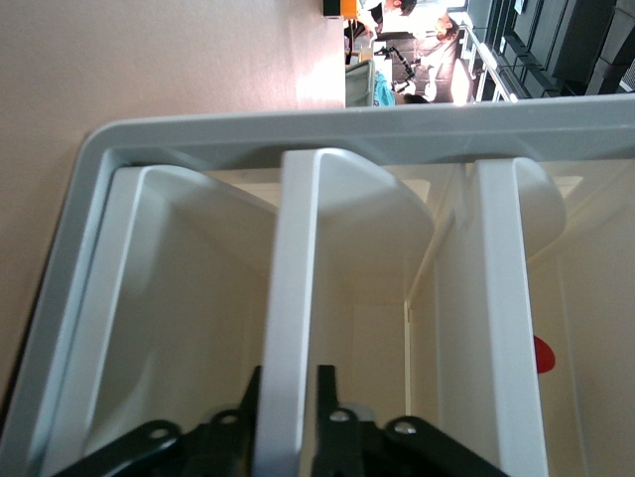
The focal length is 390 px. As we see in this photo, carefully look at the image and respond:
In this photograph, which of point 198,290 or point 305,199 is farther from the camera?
point 198,290

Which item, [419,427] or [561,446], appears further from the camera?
[561,446]

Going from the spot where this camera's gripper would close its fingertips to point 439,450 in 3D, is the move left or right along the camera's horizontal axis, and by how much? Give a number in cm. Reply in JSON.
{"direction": "right", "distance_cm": 4.1}

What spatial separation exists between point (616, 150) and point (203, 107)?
8.55 inches

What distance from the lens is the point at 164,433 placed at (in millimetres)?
109

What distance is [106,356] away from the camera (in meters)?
0.122

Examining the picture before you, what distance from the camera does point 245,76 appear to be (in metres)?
0.320

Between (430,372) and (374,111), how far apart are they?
161mm

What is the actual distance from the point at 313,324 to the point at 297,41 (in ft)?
1.560

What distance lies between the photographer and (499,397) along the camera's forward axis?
0.347 ft

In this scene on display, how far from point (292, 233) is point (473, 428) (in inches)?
3.47

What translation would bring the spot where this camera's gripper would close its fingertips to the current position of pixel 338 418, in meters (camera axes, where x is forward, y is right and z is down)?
(-0.048, 0.016, -0.009)

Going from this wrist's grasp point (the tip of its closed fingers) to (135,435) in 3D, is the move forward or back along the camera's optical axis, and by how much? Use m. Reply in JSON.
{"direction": "back", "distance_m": 0.056}

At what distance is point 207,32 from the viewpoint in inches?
9.77

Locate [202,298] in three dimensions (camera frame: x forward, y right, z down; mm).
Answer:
(186, -57, 27)

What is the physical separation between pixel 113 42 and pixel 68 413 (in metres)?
0.143

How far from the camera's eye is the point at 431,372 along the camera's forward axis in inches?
8.76

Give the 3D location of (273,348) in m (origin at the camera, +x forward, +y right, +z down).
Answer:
(0.109, -0.013, 0.030)

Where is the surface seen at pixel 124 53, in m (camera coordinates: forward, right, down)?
(0.167, -0.086, -0.083)

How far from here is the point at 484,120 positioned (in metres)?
0.127

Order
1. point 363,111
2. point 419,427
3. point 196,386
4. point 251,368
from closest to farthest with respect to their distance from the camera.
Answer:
1. point 419,427
2. point 363,111
3. point 196,386
4. point 251,368

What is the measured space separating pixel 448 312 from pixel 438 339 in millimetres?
33

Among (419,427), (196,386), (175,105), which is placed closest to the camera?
(419,427)

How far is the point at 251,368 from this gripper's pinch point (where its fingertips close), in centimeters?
9.0

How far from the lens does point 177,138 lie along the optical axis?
14.0 centimetres

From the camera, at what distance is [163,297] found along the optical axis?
0.155 metres

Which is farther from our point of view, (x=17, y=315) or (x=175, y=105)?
(x=175, y=105)
